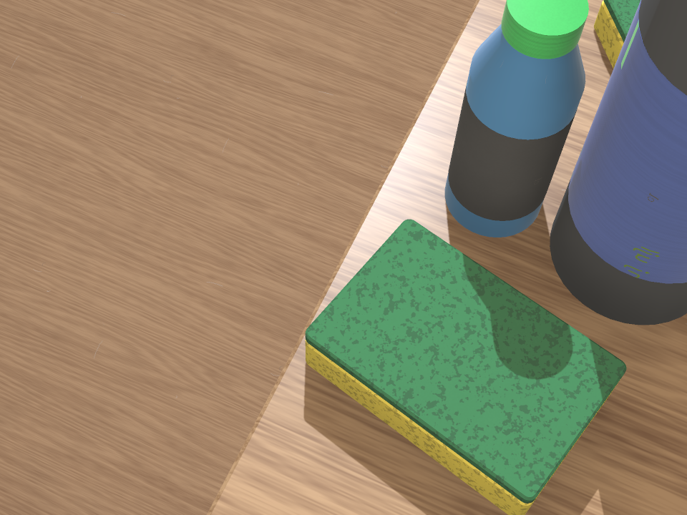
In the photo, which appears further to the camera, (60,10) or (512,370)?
(60,10)

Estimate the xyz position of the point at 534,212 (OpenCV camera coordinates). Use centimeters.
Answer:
(8.7, -2.0, 48.0)

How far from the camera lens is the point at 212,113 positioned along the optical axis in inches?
64.96

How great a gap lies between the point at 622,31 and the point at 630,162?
155mm

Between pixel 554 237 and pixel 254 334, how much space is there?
3.351 ft

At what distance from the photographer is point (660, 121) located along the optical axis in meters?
0.358

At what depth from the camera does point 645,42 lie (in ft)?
1.145

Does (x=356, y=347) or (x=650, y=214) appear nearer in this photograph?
(x=650, y=214)

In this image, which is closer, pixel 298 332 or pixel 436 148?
pixel 436 148

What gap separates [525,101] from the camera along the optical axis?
40.3cm

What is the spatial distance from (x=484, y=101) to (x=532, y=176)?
0.158 feet

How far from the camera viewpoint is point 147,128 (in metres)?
1.632

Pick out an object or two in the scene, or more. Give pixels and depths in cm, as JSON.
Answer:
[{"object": "sponge", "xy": [462, 365], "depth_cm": 42.3}]

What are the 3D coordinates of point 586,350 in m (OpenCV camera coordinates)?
(0.099, 0.038, 0.428)

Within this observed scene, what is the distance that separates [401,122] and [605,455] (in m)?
1.250

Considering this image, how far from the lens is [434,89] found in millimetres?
528

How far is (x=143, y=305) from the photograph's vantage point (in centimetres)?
148.4

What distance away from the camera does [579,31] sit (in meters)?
0.383
